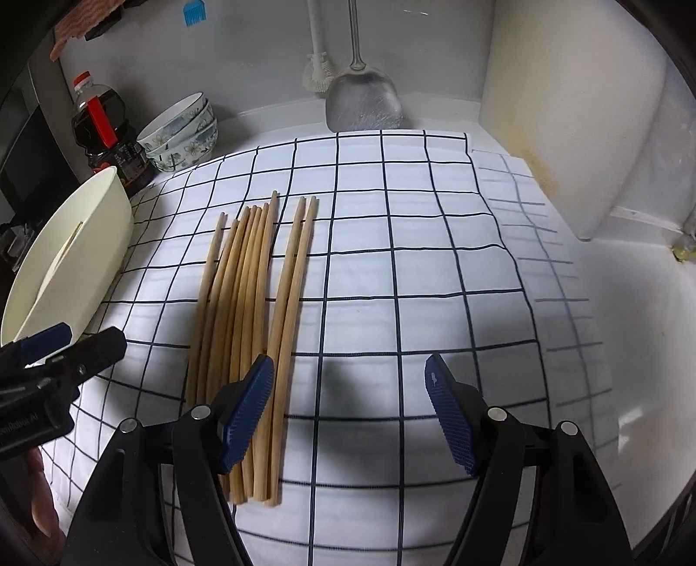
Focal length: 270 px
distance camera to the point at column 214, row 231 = 0.227 m
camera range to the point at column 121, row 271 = 0.217 m
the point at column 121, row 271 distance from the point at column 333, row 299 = 0.249 m
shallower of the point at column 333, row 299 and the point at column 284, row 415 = The point at column 284, row 415
